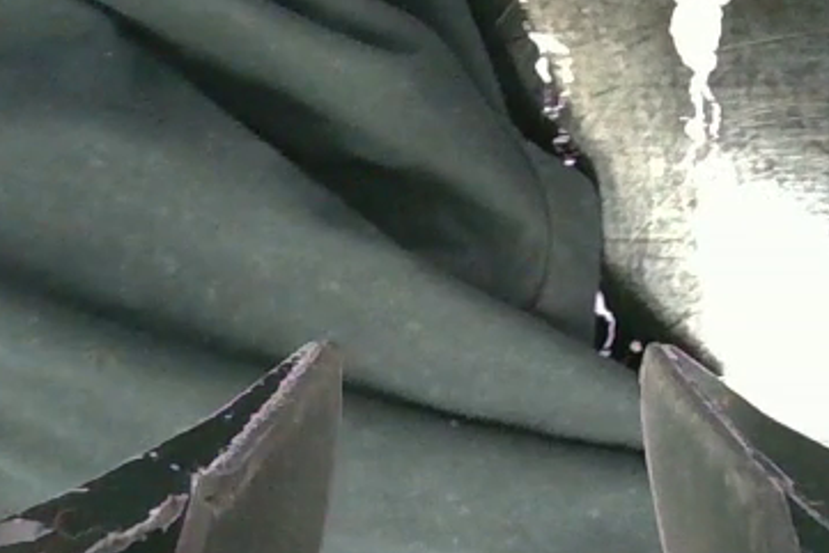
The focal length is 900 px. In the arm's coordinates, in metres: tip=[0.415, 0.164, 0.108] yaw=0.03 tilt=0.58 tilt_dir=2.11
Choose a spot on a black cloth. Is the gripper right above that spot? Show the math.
Black cloth: at (129, 106)
Going straight down, the gripper lands at: (598, 200)
Error right in the picture ≈ -0.095 m
Error up in the picture ≈ 0.031 m
Picture right, in the arm's axes = (cos(yaw), sin(yaw)) = (cos(0.03), sin(0.03)) = (1.000, 0.030)
Picture up, in the arm's axes = (-sin(yaw), cos(yaw)) = (-0.030, 1.000)
Move = error right × picture right + error up × picture up = -0.095 × (1.000, 0.030) + 0.031 × (-0.030, 1.000) = (-0.096, 0.028) m
New position = tip + move = (0.415, 0.164) + (-0.096, 0.028) = (0.319, 0.192) m
Distance to move = √((-0.096)² + 0.028²) = 0.100 m
Lined up (within 0.02 m)? 0.100 ≥ 0.02, so no
